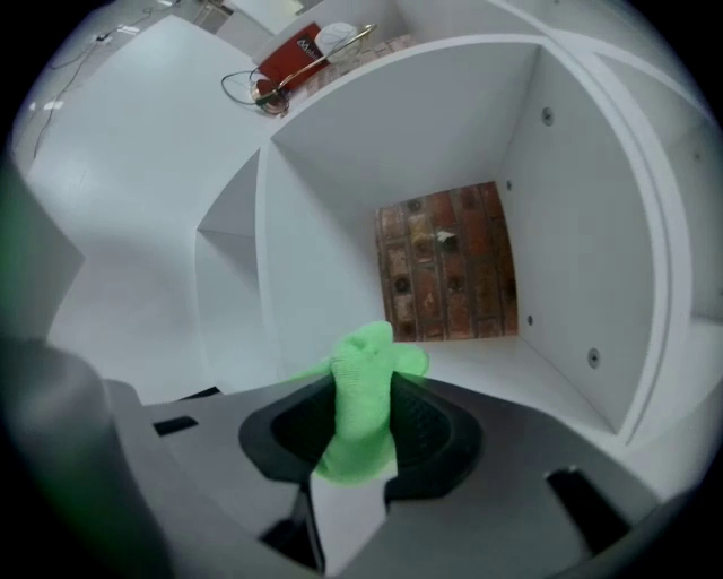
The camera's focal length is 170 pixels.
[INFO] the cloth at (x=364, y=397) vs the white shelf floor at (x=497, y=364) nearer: the cloth
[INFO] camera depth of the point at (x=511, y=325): 27.9 centimeters
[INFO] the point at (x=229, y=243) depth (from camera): 28.8 centimeters
